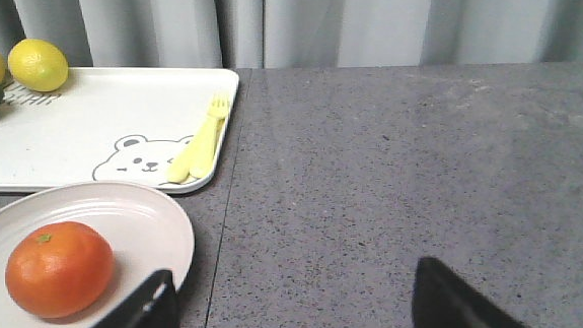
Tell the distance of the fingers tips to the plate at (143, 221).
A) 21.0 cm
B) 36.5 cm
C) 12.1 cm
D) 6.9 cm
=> B
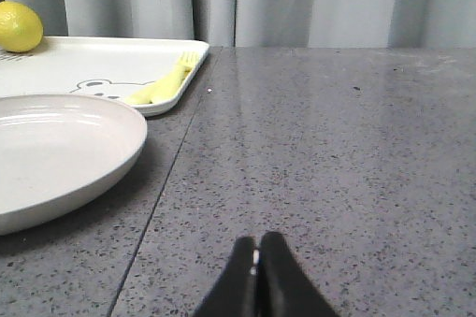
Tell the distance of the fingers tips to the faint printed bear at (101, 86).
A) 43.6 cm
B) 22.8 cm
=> A
